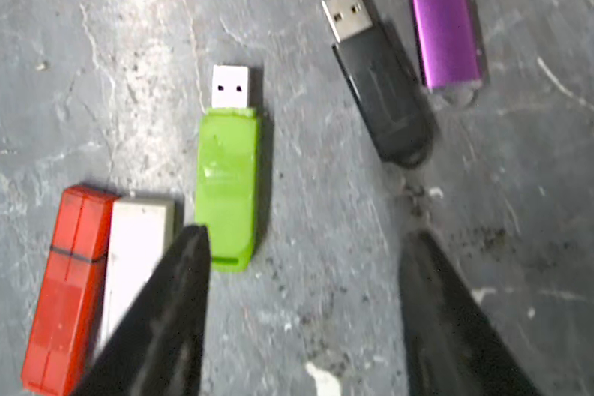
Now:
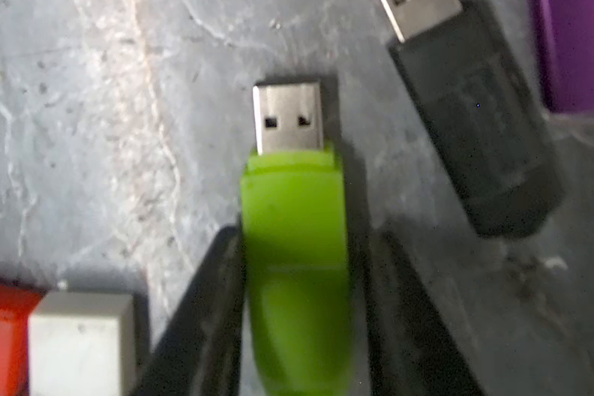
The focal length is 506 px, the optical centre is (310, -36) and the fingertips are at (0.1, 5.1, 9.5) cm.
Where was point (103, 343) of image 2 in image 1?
[155, 222]
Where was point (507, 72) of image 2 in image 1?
[400, 63]
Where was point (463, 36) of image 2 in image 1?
[372, 38]
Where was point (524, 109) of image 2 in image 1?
[410, 86]
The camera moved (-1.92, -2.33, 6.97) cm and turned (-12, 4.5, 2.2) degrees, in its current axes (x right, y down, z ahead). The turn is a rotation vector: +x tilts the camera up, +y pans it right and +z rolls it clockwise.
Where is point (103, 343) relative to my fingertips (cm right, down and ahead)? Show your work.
In image 1: (155, 222)
Lens distortion: small
Without the rotation = (155, 222) rotated by (12, -4.5, -2.2) degrees = (132, 110)
Disparity in y = 110 - 343 = -233 px
Pixels from centre = 110 - (-36) = 146 px
Depth = (focal length * move down - pixels from centre * move ahead) / disparity = (506 * (-2.33) - 146 * 6.97) / (-233) = (-1178.98 - 1017.62) / (-233) = -2196.6 / (-233) = 9.4 cm
Right of the camera: about -3.9 cm
Down from the camera: about 6.6 cm
From the fingertips = (right, down, depth) - fingertips = (-3.9, 6.6, 9.4) - (0.1, 5.1, 9.5) = (-4.0, 1.5, -0.1) cm
Would the fingertips close on that exact spot? maybe
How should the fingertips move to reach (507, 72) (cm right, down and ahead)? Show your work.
In image 1: (400, 63)
Lens distortion: small
Without the rotation = (400, 63) rotated by (12, -4.5, -2.2) degrees = (360, -47)
Disparity in x = 360 - 507 = -147 px
Pixels from centre = 360 - 310 = 50 px
Depth = (focal length * move right - pixels from centre * move ahead) / disparity = (506 * (-1.92) - 50 * 6.97) / (-147) = (-971.52 - 348.5) / (-147) = -1320.02 / (-147) = 9.0 cm
Right of the camera = (x - centre x) * depth / focal length = (507 - 310) * 9.0 / 506 = 3.5 cm
Down from the camera = (y - centre y) * depth / focal length = (72 - (-36)) * 9.0 / 506 = 1.9 cm
From the fingertips = (right, down, depth) - fingertips = (3.5, 1.9, 9.0) - (0.1, 5.1, 9.5) = (3.4, -3.2, -0.5) cm
Would the fingertips close on that exact spot? no
